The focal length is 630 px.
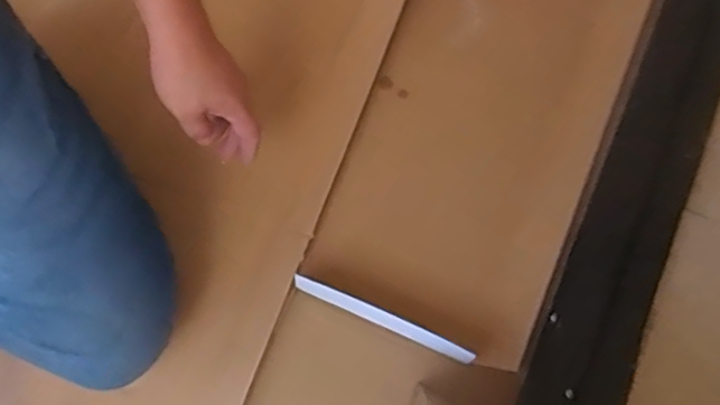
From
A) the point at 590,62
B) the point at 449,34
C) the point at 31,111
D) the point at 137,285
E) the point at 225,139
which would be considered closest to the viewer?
the point at 31,111

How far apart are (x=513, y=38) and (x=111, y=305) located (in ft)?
2.311

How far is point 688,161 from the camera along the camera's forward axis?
107.2 cm

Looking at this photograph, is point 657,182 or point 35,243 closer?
point 35,243

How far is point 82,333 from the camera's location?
0.526m

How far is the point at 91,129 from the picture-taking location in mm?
524

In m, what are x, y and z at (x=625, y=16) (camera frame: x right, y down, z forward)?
(0.365, -0.257, 0.874)

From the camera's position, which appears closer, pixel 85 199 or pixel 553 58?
pixel 85 199

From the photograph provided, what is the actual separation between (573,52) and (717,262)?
362 mm

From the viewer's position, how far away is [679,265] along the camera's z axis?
70.8 centimetres

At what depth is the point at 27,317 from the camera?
510mm

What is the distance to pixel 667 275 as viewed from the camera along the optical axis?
695mm

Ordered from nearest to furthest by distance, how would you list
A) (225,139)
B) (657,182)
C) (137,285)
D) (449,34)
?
(137,285)
(225,139)
(449,34)
(657,182)

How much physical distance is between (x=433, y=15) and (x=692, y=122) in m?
0.454

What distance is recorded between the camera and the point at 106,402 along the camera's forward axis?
0.649m

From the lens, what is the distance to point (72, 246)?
19.74 inches

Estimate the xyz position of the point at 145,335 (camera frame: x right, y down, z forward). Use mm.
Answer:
(-188, 116, 552)

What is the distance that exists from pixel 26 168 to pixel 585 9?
2.471 feet

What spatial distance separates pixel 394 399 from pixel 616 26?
23.78 inches

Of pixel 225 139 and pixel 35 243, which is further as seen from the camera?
pixel 225 139

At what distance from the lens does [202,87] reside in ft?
1.738

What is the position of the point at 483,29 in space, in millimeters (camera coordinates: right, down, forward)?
(184, -259, 947)

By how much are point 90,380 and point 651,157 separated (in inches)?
38.38
